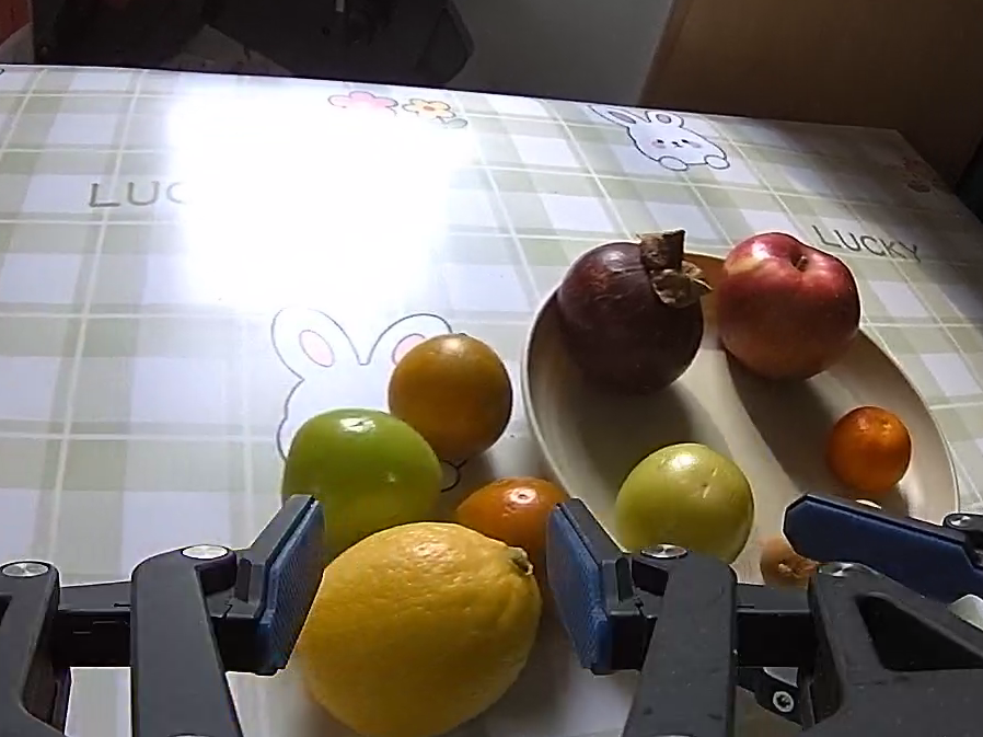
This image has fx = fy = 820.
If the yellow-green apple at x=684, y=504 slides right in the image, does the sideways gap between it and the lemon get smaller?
no
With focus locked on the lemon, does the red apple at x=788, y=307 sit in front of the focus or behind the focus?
behind the focus
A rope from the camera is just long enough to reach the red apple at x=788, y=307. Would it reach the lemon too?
yes
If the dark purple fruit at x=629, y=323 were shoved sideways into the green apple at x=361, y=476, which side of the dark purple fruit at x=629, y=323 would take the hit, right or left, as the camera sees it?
left
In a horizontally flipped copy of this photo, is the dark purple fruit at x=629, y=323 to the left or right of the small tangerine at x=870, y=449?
right
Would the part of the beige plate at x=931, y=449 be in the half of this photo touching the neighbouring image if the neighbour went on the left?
no
